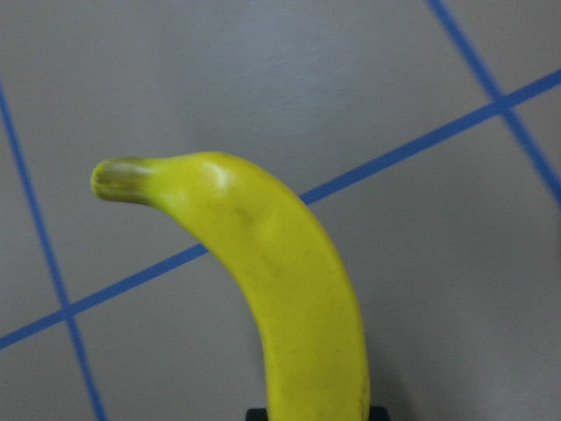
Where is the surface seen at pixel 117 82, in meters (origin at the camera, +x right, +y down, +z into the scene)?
(-0.152, -0.118, 0.377)

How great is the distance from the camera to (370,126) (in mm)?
313

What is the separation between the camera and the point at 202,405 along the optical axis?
32.3cm

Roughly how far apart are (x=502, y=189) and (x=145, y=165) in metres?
0.246

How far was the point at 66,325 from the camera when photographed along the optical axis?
1.192 ft

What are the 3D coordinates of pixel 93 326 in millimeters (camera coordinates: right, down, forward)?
(-165, 104, 356)

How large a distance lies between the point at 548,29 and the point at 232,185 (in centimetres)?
28.8

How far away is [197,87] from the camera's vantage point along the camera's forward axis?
355 millimetres

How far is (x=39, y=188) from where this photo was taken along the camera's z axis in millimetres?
386

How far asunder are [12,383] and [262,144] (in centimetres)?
31.9

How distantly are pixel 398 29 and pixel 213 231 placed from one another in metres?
0.261

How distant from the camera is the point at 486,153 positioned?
29.0 centimetres

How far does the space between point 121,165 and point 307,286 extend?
0.287 feet

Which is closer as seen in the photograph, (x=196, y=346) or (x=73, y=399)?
(x=196, y=346)

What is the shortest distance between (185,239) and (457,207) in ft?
0.707

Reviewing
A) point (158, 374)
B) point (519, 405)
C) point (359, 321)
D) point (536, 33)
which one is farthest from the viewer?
point (158, 374)

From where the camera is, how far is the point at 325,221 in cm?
31.5

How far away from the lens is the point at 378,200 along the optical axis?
0.306 metres

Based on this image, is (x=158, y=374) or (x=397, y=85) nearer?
(x=397, y=85)

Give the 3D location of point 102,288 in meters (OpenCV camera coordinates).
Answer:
(-0.158, 0.071, 0.358)

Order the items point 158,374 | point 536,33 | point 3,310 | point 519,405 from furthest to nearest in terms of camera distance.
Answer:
1. point 3,310
2. point 158,374
3. point 536,33
4. point 519,405

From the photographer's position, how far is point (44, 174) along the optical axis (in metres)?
0.387

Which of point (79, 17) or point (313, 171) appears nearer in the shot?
point (313, 171)
